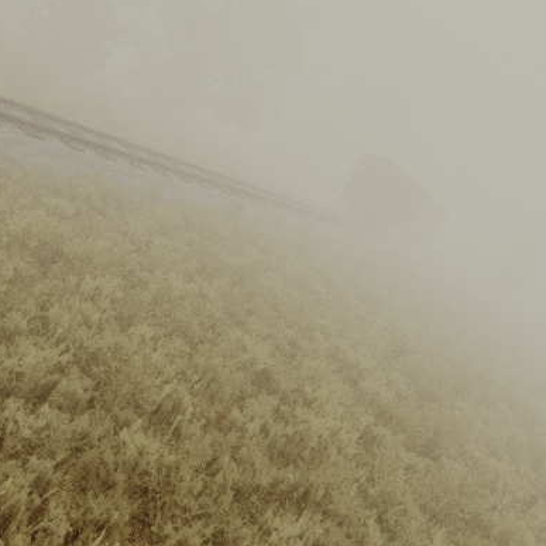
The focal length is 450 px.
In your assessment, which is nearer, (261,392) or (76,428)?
(76,428)

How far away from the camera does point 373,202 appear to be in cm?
2884

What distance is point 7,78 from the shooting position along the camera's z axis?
16711 millimetres

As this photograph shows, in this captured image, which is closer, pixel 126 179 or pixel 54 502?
pixel 54 502

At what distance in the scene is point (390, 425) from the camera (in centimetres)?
744

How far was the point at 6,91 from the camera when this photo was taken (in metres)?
15.7

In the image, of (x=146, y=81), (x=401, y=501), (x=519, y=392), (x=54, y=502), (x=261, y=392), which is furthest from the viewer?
(x=146, y=81)

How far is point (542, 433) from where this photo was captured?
10.7 meters

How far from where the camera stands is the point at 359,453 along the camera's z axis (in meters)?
6.23

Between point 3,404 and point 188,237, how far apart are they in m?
7.20

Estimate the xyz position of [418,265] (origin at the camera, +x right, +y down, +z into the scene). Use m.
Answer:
(10.71, -0.61, 32.01)

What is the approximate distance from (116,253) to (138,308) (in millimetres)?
1226

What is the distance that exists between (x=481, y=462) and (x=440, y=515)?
1.86 meters

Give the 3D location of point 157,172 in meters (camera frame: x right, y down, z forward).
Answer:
(-3.43, -3.13, 14.03)

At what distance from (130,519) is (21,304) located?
3.30m

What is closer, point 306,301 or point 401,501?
point 401,501

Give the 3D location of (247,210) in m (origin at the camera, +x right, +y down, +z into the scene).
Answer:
(-0.85, -2.37, 16.76)

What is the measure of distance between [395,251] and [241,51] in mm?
23522

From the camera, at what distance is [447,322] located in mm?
18284

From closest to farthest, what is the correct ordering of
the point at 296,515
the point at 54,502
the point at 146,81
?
the point at 54,502 → the point at 296,515 → the point at 146,81

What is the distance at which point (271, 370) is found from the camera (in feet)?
23.7
